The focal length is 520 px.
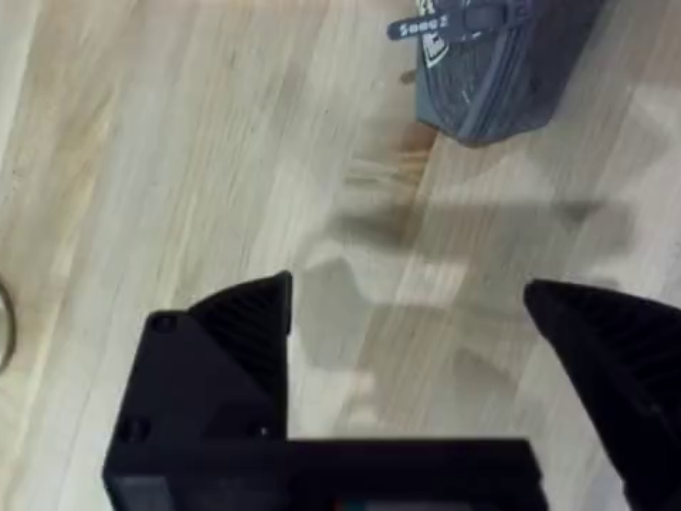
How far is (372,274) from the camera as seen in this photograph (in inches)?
13.01

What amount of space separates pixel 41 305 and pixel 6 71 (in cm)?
19.2

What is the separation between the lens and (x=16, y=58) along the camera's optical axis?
395 millimetres

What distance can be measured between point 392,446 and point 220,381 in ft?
0.16

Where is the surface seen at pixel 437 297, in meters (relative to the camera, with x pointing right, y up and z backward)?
(0.059, -0.026, -0.322)

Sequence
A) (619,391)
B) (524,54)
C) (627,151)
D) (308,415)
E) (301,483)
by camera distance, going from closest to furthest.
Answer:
(301,483) < (619,391) < (524,54) < (627,151) < (308,415)

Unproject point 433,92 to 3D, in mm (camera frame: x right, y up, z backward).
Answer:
(50, 89, -289)

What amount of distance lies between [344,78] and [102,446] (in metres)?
0.32

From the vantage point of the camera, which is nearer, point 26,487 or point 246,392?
point 246,392

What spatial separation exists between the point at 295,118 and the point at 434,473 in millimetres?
277

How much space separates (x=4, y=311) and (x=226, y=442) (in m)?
0.37

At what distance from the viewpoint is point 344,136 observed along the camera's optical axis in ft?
1.10

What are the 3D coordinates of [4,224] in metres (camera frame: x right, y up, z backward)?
(-0.274, 0.025, -0.399)

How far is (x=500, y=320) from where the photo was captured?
31.4 centimetres

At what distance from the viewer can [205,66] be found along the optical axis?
0.36 metres

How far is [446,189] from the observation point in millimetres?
320

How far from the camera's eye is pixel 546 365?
0.31m

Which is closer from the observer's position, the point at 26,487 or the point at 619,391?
the point at 619,391

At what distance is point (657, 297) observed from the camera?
0.30 m

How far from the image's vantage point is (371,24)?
12.99 inches

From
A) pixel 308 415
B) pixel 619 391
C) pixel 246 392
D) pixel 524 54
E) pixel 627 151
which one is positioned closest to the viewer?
pixel 246 392

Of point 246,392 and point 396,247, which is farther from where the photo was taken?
point 396,247

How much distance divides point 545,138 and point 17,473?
0.46m
